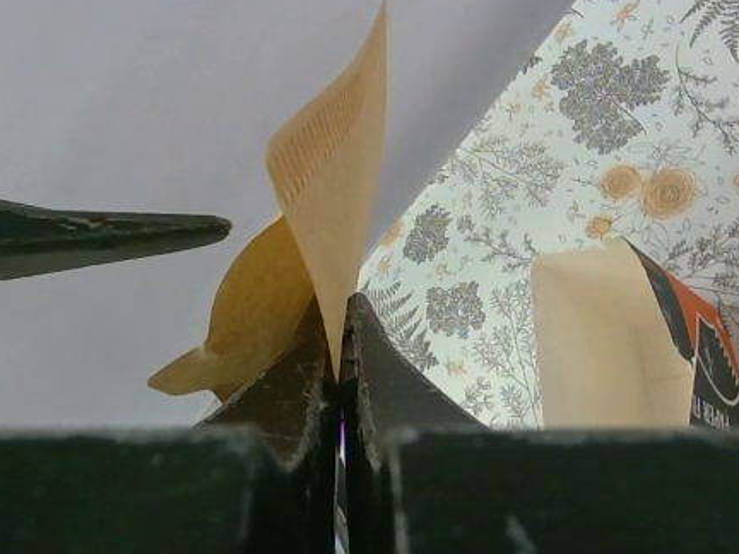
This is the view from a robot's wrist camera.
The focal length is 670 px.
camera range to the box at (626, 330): 0.35 meters
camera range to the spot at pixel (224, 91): 0.60 meters
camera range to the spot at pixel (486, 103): 0.67 meters
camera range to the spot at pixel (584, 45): 0.59 meters
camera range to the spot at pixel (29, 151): 0.56 meters
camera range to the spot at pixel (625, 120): 0.54 meters
